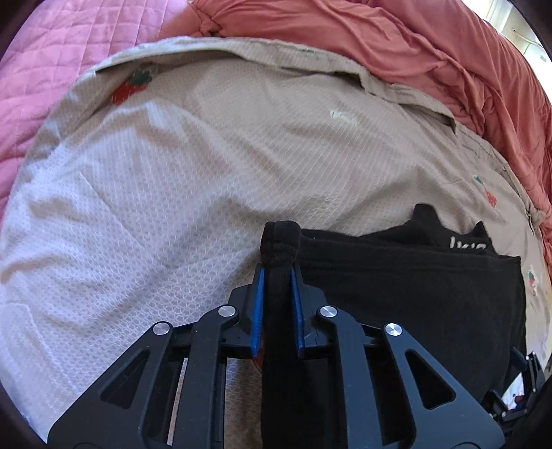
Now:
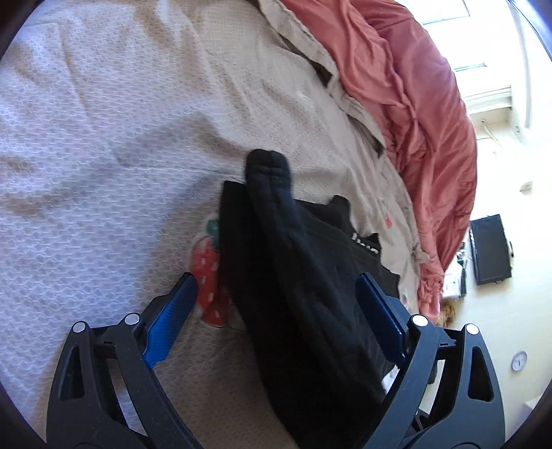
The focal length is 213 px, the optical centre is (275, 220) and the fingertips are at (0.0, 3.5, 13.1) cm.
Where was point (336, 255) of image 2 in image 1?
[414, 286]
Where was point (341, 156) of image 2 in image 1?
[405, 157]
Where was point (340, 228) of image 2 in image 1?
[429, 243]
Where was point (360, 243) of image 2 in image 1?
[461, 247]
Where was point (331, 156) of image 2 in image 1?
[393, 163]
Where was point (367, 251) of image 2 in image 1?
[471, 253]
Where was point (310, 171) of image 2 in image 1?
[373, 194]
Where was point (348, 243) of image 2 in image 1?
[438, 259]
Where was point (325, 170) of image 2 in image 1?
[391, 183]
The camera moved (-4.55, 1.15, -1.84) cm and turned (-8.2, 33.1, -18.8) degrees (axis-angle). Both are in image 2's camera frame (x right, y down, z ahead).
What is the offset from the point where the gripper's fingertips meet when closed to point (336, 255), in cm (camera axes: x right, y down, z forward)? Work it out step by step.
Same point in image 1: (414, 286)
Lens distortion: too large to triangulate
Depth by eye ≈ 18.0 cm
Right of the camera ≈ 5.4 cm
Down from the camera ≈ 3.1 cm
From the fingertips = (right, down, depth) - fingertips = (5.4, 3.1, 18.0) - (0.0, 3.5, 13.1) = (5.4, -0.4, 4.9) cm
Between the fingers? no
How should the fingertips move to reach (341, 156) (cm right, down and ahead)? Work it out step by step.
Same point in image 1: (405, 157)
Lens distortion: too large to triangulate
Depth by eye ≈ 24.3 cm
Right of the camera ≈ 8.0 cm
Down from the camera ≈ -7.8 cm
From the fingertips = (right, down, depth) - fingertips = (8.0, -7.8, 24.3) - (0.0, 3.5, 13.1) = (8.0, -11.3, 11.2) cm
Between the fingers? no
